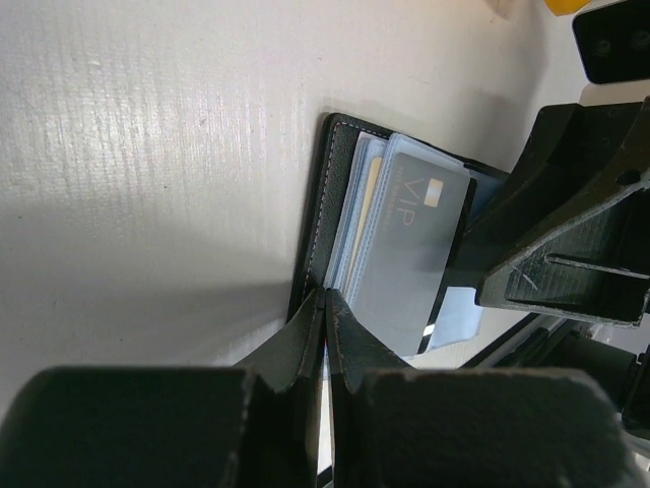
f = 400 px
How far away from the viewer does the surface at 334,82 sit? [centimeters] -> 13.3 cm
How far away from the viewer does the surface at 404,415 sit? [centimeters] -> 3.1 cm
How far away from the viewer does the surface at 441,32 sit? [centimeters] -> 16.5 cm
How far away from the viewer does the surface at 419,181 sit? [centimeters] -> 15.9 cm
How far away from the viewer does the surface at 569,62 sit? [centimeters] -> 26.8 cm
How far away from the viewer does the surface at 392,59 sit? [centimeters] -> 14.9 cm
